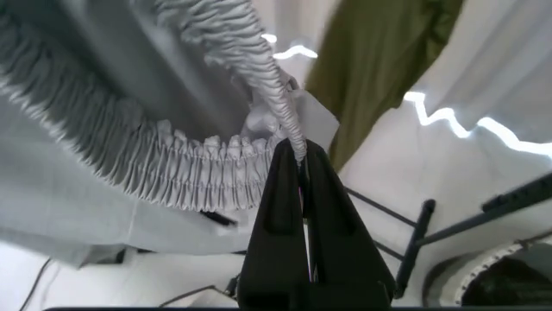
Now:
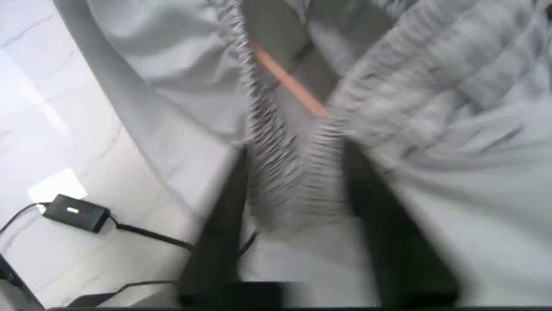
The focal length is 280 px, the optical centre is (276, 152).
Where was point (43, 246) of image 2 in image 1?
[76, 292]
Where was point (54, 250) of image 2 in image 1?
[88, 292]
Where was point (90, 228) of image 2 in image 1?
[113, 261]
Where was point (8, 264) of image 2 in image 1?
out of view
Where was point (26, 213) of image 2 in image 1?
[50, 267]
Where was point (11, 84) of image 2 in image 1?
out of view
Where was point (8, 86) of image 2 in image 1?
out of view
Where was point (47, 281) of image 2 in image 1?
out of view
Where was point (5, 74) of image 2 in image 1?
out of view
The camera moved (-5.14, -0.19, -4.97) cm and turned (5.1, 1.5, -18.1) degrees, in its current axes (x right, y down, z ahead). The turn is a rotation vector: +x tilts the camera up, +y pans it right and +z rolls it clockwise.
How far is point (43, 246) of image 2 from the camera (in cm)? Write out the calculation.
In image 1: (76, 292)
Lens distortion: too large to triangulate
Depth by eye ~ 102.1 cm
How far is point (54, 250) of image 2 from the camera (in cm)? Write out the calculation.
In image 1: (88, 292)
Lens distortion: too large to triangulate
Depth by eye ~ 102.1 cm
